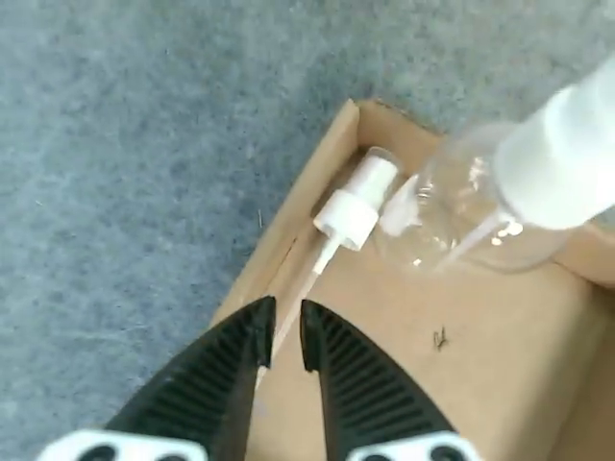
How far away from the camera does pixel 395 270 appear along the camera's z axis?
190 millimetres

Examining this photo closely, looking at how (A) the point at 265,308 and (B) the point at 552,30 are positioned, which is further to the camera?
(B) the point at 552,30

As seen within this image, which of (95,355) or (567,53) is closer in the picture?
(95,355)

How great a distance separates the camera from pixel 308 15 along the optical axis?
8.08 inches

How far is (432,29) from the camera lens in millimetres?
205

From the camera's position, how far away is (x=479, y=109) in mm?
201

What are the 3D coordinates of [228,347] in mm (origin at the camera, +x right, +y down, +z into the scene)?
(-21, 28, 103)

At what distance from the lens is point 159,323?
186 millimetres

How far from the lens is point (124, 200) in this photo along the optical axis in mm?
193

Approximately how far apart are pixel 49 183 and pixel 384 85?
0.517ft

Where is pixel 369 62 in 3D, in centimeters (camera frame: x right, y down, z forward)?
(2.4, -7.9, 20.3)

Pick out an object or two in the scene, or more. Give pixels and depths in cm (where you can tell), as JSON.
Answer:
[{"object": "cardboard box", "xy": [462, 308], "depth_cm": 18.8}, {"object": "capped bottle", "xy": [476, 206]}]

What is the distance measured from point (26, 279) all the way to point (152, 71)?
0.108m

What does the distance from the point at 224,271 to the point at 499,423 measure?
13.3 cm

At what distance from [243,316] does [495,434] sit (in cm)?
13.1

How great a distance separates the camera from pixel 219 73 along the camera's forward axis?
0.659ft

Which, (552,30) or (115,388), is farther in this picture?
(552,30)

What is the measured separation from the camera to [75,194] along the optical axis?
19.3 centimetres
